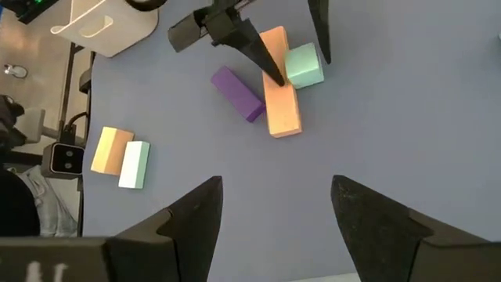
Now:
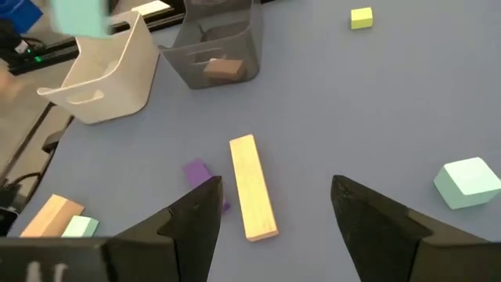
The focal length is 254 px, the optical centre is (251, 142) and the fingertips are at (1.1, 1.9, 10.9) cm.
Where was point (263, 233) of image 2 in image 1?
[286, 131]
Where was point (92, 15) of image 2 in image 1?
out of view
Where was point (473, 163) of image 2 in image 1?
out of view
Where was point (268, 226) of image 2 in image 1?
[290, 125]
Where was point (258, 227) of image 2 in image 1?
[281, 125]
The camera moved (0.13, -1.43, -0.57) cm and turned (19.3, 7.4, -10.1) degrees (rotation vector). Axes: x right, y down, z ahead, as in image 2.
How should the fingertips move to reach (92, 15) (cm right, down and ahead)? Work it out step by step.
In image 1: out of view, so can't triangulate
Depth by eye ≈ 16.5 cm
Right of the camera ≈ -10.5 cm
Down from the camera ≈ -8.4 cm
From the fingertips = (right, down, depth) − fingertips = (-10.5, -8.4, 16.5) − (1.1, 1.9, 10.9) = (-11.6, -10.3, 5.6) cm
Would the fingertips close on that exact spot? no
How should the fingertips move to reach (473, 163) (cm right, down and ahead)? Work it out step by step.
In image 1: out of view, so can't triangulate
Depth by eye ≈ 20.5 cm
Right of the camera ≈ 18.2 cm
Down from the camera ≈ 1.7 cm
From the fingertips = (right, down, depth) − fingertips = (18.2, 1.7, 20.5) − (1.1, 1.9, 10.9) = (17.1, -0.2, 9.6) cm
Would the fingertips close on that exact spot? no
